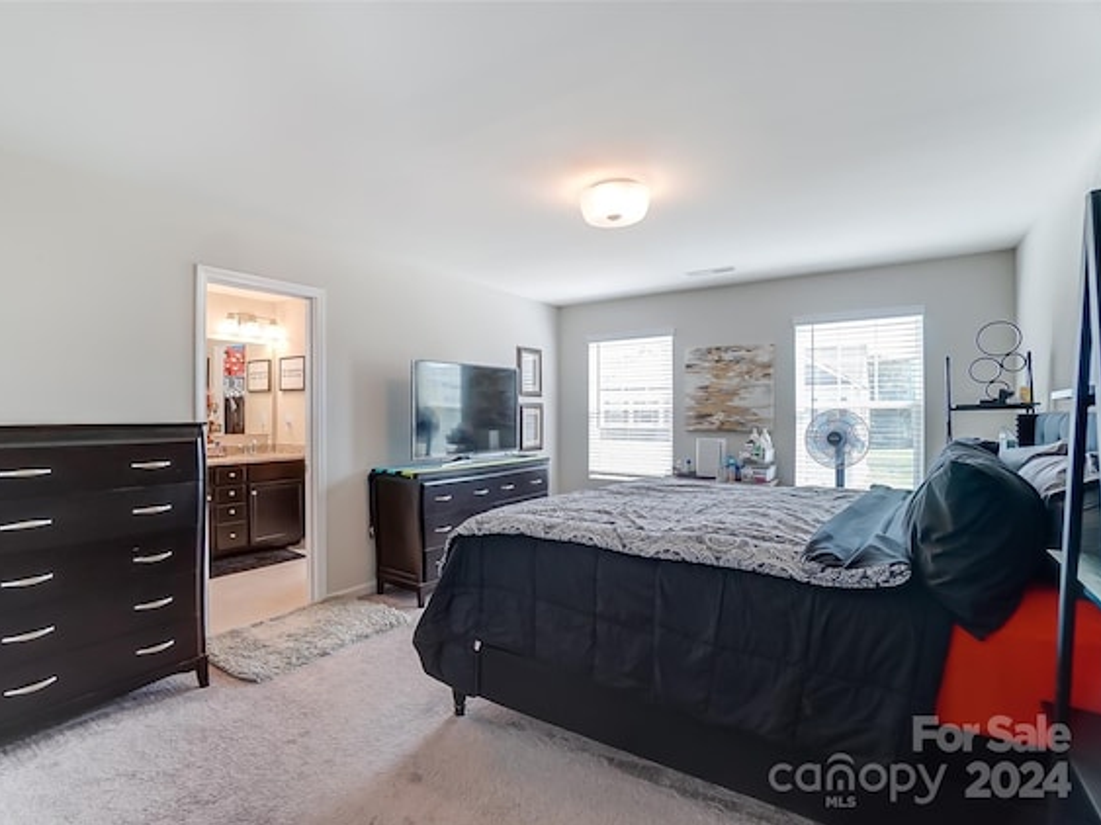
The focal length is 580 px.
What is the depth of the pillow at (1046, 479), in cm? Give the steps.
Edge pixels: (1017, 472), (1067, 471)
Physical size ≈ 14.5 cm
Size in the image = √((1067 − 1017)² + (472 − 471)²) = 50 px
Depth = focal length × physical size ÷ size in the image = 580 × 14.5 ÷ 50 = 168.2 cm
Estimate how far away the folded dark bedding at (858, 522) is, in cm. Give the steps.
Edge pixels: (804, 550), (909, 550)
Physical size ≈ 33.4 cm
Size in the image = 909 − 804 = 105 px
Depth = focal length × physical size ÷ size in the image = 580 × 33.4 ÷ 105 = 184.5 cm
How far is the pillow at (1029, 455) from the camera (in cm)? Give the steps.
Edge pixels: (1000, 460), (1067, 451)
Physical size ≈ 24.6 cm
Size in the image = √((1067 − 1000)² + (460 − 451)²) = 68 px
Depth = focal length × physical size ÷ size in the image = 580 × 24.6 ÷ 68 = 209.8 cm
